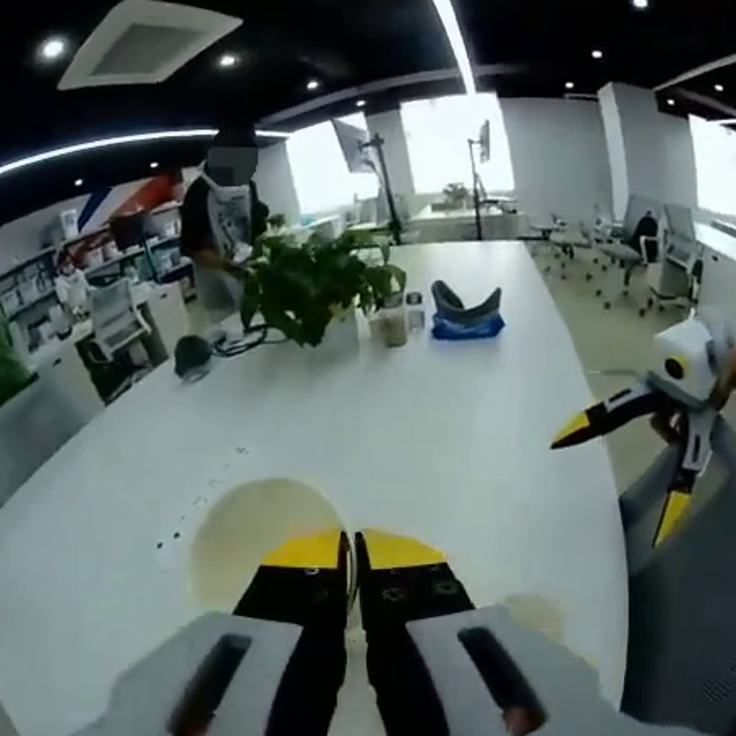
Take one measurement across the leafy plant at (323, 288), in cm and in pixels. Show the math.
Actual size ~ 37.2 cm
Edges: (246, 293), (404, 284)
Size in the image = sqrt((404 - 246)**2 + (293 - 284)**2) = 158 px
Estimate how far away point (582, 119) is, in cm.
326.6
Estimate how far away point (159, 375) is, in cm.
97.0
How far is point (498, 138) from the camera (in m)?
4.11
